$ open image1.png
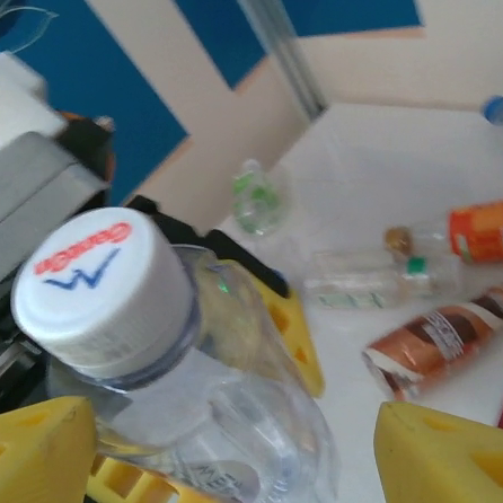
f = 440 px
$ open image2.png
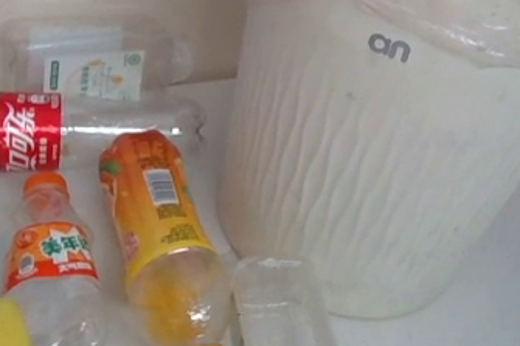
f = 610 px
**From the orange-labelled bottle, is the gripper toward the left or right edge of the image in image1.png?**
Left

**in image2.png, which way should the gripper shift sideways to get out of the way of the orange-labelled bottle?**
Right

